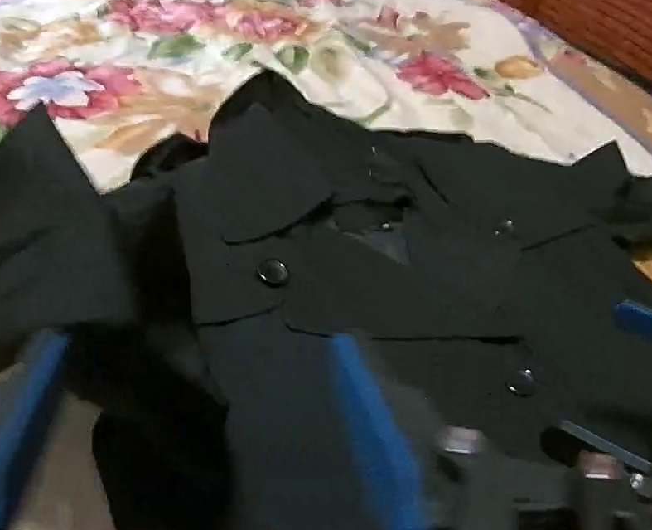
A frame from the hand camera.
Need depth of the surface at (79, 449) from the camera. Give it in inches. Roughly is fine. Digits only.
9
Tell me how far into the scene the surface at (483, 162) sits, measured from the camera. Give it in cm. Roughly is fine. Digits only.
47
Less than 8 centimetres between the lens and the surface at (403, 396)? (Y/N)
N
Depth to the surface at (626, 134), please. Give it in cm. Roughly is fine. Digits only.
60
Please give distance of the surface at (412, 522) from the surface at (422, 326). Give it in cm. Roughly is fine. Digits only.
25
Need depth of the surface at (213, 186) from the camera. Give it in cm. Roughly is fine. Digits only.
36
